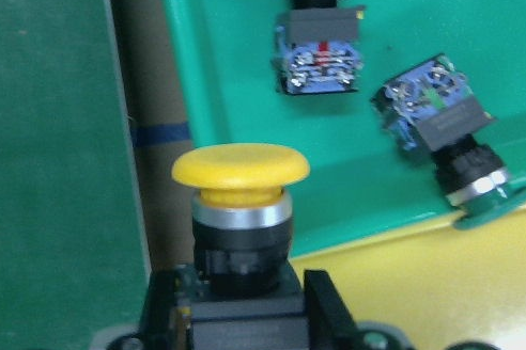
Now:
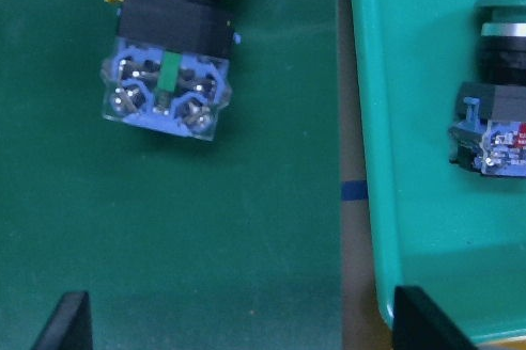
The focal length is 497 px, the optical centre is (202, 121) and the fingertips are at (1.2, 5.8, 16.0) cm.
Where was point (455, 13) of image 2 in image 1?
out of view
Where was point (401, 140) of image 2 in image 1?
[227, 76]
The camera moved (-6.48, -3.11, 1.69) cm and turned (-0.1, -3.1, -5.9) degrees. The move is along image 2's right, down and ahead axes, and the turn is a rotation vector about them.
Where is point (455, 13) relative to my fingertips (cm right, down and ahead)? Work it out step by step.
Same point in image 1: out of view, so can't triangulate
Depth ≈ 23.1 cm
Right of the camera = (x − centre x) × depth / focal length = (455 − 202) × 23.1 / 497 = 11.8 cm
Down from the camera = (y − centre y) × depth / focal length = (13 − 121) × 23.1 / 497 = -5.0 cm
From the fingertips = (right, down, depth) − fingertips = (11.8, -5.0, 23.1) − (1.2, 5.8, 16.0) = (10.6, -10.8, 7.1) cm
Between the fingers? no
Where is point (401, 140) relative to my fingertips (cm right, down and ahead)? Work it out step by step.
Same point in image 1: (227, 76)
Lens distortion: small
With the camera's turn undone = (227, 76) rotated by (0.1, 3.1, 5.9) degrees = (259, 79)
Disparity in x = 259 − 401 = -142 px
Pixels from centre = 259 − 202 = 57 px
Depth = (focal length × move right − pixels from centre × move ahead) / disparity = (497 × (-6.48) − 57 × 1.69) / (-142) = (-3220.56 − 96.33) / (-142) = -3316.89 / (-142) = 23.4 cm
Right of the camera = (x − centre x) × depth / focal length = (401 − 202) × 23.4 / 497 = 9.4 cm
Down from the camera = (y − centre y) × depth / focal length = (140 − 121) × 23.4 / 497 = 0.9 cm
From the fingertips = (right, down, depth) − fingertips = (9.4, 0.9, 23.4) − (1.2, 5.8, 16.0) = (8.2, -4.9, 7.4) cm
Between the fingers? no
